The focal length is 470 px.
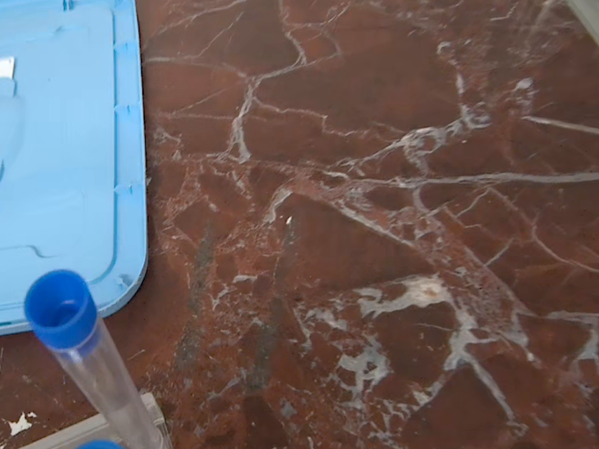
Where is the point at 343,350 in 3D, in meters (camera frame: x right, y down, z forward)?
(0.020, 0.064, 0.277)

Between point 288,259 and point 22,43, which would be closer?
point 288,259

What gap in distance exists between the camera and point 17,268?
272 mm

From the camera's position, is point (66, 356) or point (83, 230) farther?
point (83, 230)

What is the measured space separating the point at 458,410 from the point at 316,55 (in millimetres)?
264

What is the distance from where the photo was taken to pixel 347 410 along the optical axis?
0.26 m

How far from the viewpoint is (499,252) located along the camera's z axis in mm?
319

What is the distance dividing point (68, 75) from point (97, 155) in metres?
0.10

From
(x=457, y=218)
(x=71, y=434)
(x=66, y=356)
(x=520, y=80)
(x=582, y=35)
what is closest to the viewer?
(x=66, y=356)

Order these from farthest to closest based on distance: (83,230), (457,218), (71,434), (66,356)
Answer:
(457,218) > (83,230) > (71,434) > (66,356)

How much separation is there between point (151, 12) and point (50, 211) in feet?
0.74

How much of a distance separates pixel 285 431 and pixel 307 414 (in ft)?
0.05

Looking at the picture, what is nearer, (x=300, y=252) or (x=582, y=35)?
(x=300, y=252)

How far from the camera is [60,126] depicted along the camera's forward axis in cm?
33.7

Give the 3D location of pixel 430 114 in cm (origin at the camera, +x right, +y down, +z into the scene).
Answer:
(8.8, -7.5, 37.5)

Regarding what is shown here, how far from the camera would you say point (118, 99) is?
35.5 cm

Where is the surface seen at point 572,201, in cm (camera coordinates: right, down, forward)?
(15.9, -1.4, 34.4)

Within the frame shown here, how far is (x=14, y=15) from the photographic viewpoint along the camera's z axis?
406 mm

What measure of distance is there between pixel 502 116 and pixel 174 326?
268mm

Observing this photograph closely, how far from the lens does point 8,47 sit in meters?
0.38

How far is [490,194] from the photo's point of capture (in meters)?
0.34

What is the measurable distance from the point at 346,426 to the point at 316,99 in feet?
0.73

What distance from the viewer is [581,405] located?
0.910 ft
